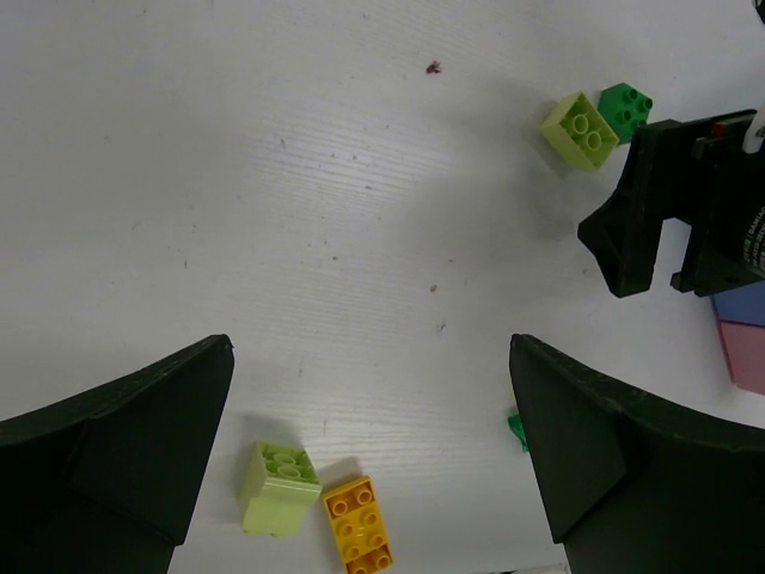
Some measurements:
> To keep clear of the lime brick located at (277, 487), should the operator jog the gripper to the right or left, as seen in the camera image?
right
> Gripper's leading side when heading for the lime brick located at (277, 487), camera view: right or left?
left
